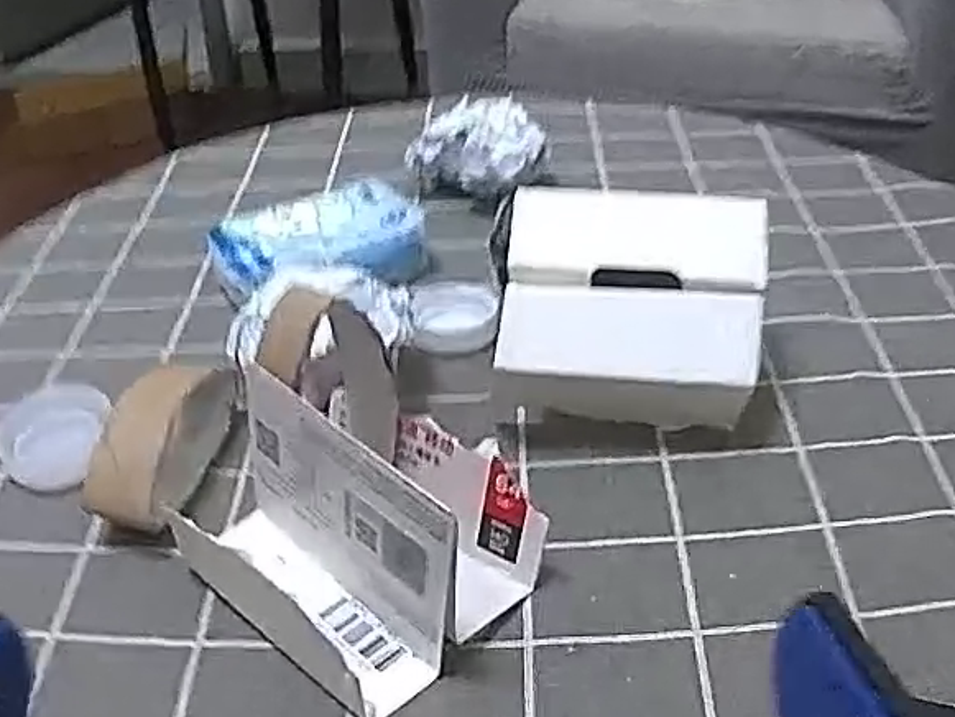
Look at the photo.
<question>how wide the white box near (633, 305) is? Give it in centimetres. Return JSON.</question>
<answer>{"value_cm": 7.5}</answer>
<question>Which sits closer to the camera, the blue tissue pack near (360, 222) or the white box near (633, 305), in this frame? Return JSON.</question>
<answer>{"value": "white box"}</answer>
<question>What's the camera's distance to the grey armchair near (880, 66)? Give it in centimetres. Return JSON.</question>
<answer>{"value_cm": 102.7}</answer>
